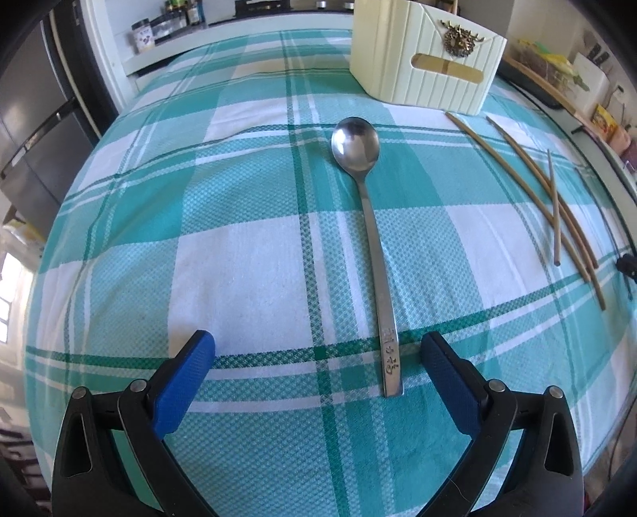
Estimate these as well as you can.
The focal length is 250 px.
**In this picture, how far from the camera is the surface at (156, 333)?**
109 mm

**Quick one: depth of the surface at (479, 91)?**
184 mm

**How far away does the surface at (374, 266) sit from the point where this was shot?**
127 mm

**So how much further back is the surface at (204, 108) than the surface at (209, 434), then?**
125 mm

**Would the surface at (451, 424) be farther from the viewpoint than the surface at (153, 156)? True or false?**
false

